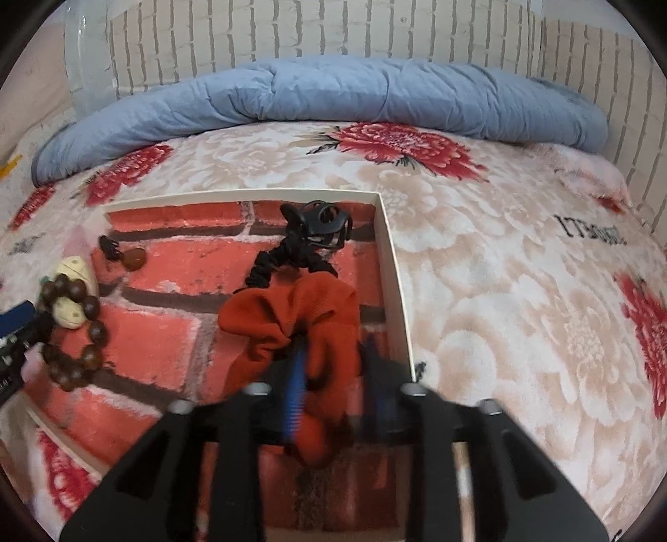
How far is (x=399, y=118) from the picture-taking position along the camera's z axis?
0.462m

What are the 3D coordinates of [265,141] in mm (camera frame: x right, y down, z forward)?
(-118, -229, 391)

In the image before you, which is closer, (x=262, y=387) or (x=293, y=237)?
(x=262, y=387)

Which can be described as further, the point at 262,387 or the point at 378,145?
the point at 378,145

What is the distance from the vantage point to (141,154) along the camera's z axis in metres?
0.413

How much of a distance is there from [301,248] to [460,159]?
13.61 inches

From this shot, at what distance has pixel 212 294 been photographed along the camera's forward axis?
6.82 inches

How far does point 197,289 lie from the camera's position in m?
0.175

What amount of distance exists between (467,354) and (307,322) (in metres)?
0.106

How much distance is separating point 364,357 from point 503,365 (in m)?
0.110

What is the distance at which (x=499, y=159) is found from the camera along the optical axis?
39.8 centimetres

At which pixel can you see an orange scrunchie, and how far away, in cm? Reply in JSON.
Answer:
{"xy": [291, 308], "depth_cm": 12.3}

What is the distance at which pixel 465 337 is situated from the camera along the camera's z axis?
5.95 inches

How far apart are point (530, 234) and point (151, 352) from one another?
1.240 ft

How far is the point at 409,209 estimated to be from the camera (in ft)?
0.788

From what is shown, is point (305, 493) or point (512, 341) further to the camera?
point (512, 341)

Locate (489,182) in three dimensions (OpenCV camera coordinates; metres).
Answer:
(0.229, -0.134, 0.312)

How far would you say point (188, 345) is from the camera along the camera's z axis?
0.145 meters
